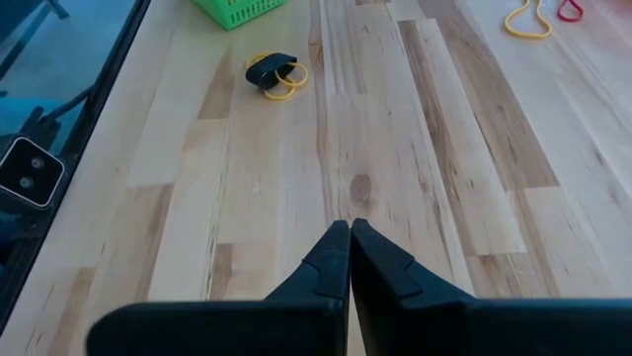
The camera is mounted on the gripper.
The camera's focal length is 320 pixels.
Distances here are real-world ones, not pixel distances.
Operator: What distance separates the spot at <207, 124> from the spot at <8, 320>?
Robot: The Euclidean distance from the spot at <207, 124> to the spot at <8, 320> measures 0.20 m.
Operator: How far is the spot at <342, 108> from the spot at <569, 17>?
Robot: The 3D distance between the spot at <342, 108> and the spot at <569, 17> comes to 0.28 m.
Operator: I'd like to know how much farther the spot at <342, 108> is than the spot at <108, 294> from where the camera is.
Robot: The depth gap between the spot at <108, 294> and the farther spot at <342, 108> is 0.08 m.
